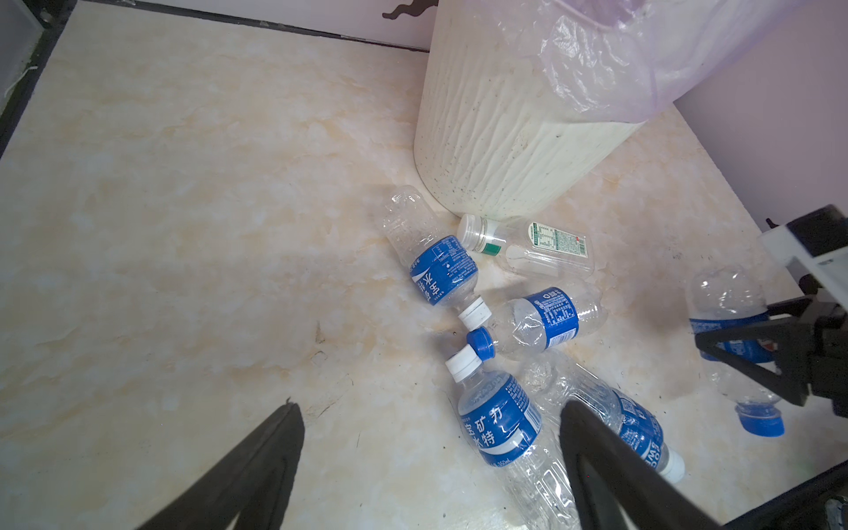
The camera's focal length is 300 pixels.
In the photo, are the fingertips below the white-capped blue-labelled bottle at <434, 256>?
yes
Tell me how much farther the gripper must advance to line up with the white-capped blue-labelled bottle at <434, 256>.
20.4 cm
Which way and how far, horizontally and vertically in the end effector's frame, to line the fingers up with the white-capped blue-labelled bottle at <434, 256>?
right: 0.9 cm, then down: 4.9 cm
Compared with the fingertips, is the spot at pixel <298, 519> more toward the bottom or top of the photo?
bottom
